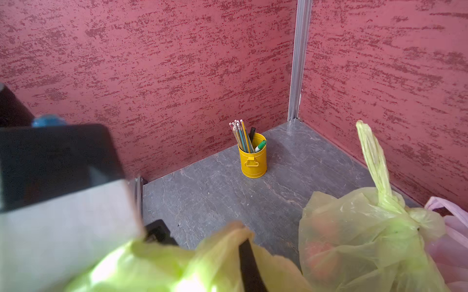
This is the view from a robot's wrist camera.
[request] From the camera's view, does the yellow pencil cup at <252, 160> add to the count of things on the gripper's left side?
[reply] No
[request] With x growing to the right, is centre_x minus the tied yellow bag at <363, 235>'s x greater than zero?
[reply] No
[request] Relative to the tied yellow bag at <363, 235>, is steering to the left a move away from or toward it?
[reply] Away from
